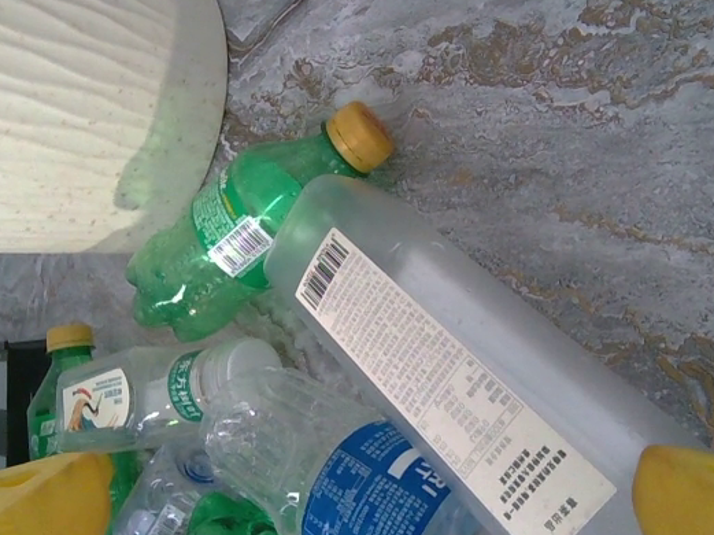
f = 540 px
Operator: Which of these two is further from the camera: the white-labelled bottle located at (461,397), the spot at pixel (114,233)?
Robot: The spot at pixel (114,233)
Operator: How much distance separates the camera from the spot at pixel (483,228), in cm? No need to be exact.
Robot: About 22 cm
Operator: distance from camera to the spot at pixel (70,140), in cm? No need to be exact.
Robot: About 28 cm
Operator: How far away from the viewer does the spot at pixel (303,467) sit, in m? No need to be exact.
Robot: About 0.20 m
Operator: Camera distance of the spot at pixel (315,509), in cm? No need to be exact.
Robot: About 19 cm
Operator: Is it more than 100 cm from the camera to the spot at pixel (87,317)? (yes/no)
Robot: No
